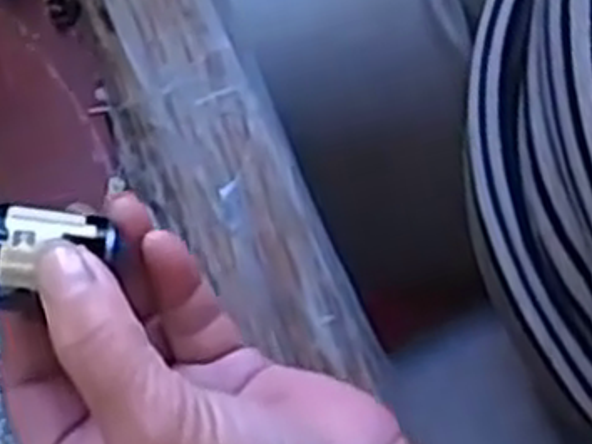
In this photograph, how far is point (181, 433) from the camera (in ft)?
0.843

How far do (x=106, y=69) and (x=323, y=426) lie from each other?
164 mm

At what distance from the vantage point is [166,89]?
38.2 centimetres

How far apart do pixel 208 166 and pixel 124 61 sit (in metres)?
0.045

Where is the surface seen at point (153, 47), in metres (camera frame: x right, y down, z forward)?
(-0.046, -0.056, 0.384)

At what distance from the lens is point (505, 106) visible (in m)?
0.420

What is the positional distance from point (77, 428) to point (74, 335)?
0.039 m

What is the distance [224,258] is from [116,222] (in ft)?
0.259

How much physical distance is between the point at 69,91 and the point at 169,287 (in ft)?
0.374

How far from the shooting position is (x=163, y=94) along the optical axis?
382 mm

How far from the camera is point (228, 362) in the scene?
0.313 metres

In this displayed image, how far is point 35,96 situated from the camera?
15.53 inches

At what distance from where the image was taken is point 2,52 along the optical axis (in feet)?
1.300

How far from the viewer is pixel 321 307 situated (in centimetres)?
37.3

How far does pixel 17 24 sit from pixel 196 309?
0.142 metres

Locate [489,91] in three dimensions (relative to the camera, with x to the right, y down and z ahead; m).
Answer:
(0.068, -0.046, 0.425)

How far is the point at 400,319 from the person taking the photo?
557 mm

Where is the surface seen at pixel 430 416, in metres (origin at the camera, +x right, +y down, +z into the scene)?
(0.056, 0.081, 0.514)
